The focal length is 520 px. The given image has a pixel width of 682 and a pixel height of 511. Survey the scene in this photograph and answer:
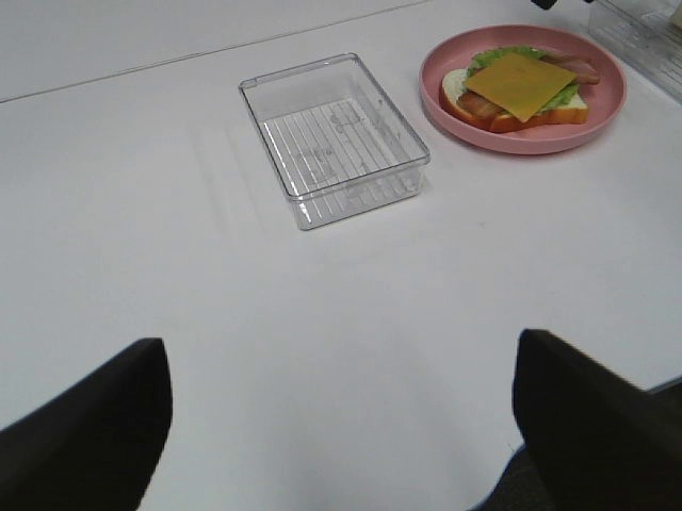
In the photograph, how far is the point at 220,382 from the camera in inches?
15.17

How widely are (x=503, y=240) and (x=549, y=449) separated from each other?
36.7 cm

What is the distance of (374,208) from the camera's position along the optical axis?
1.600 ft

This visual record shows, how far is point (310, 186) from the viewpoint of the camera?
51.4 centimetres

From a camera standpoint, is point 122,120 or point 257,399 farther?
point 122,120

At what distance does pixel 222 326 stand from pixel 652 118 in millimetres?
477

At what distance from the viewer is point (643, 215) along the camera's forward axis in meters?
0.464

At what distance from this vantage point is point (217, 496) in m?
0.334

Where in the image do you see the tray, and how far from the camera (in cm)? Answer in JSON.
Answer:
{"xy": [331, 139], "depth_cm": 55.9}

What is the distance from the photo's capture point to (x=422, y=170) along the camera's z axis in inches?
18.58

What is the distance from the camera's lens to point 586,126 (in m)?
0.536

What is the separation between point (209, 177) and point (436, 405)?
313 mm

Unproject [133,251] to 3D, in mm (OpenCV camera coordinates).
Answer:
(-184, 17, 474)

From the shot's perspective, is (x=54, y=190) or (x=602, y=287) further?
(x=54, y=190)

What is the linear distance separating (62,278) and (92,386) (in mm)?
414

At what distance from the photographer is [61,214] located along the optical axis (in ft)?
1.672

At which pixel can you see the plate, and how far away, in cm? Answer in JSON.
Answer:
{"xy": [436, 92], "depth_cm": 58.3}

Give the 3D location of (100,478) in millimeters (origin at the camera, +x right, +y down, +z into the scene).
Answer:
(-40, 41, 88)

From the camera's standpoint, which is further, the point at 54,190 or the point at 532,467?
the point at 54,190
